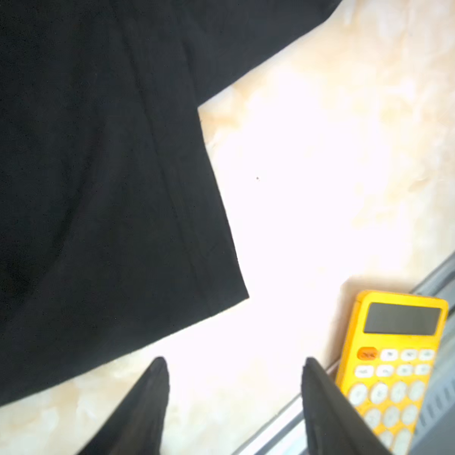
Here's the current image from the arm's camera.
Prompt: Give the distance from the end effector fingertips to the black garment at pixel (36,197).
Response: 11.0 cm.

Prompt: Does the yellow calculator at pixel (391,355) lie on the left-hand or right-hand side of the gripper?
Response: Right.

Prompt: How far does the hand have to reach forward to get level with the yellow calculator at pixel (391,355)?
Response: 6.1 cm.

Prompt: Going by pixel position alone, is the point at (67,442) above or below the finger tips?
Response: Below.

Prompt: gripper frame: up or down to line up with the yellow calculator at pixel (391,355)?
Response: Down.

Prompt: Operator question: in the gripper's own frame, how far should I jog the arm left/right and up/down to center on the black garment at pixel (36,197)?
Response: Left 8.7 cm / up 4.7 cm.

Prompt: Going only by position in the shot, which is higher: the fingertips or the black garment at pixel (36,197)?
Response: The black garment at pixel (36,197).

